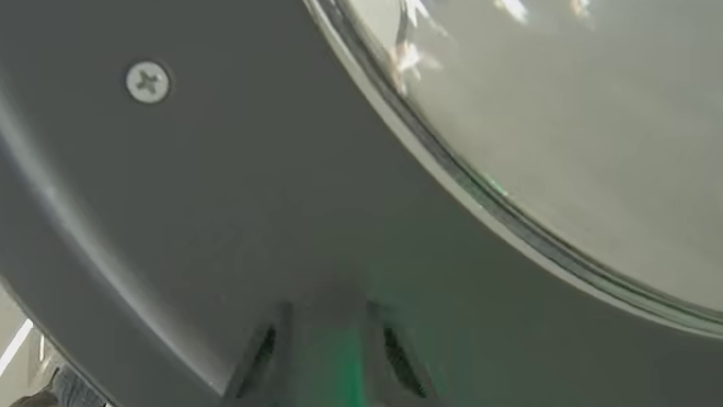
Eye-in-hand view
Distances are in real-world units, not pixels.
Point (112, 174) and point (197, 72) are 2.7 cm apart.
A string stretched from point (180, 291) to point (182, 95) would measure 4.0 cm.
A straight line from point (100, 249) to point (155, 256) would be 1.1 cm long.
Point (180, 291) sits 10.5 cm from the camera.
